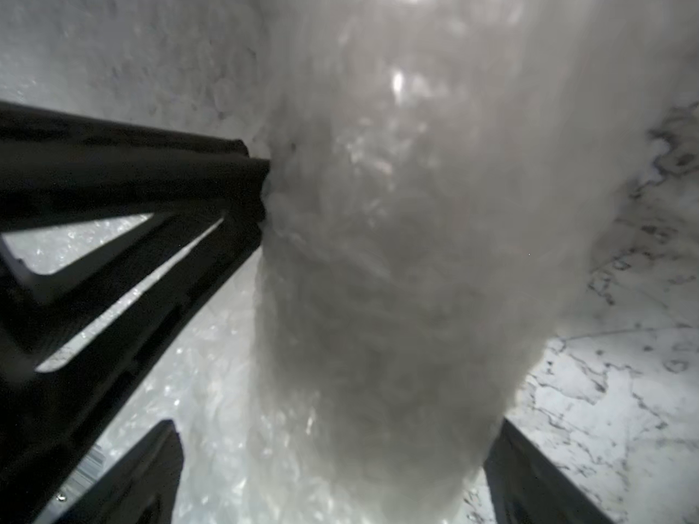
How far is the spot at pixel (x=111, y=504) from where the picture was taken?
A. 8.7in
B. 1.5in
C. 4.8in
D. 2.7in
D. 2.7in
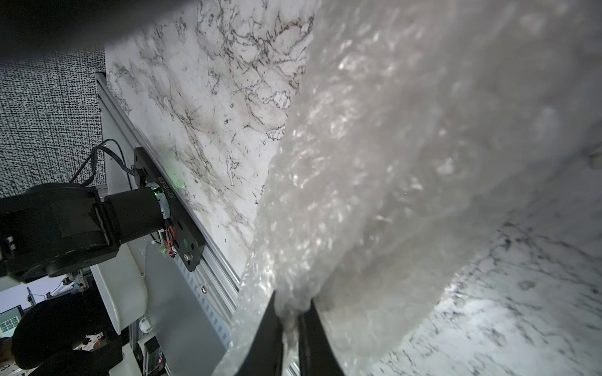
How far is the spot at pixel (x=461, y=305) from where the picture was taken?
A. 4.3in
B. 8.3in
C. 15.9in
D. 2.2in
A. 4.3in
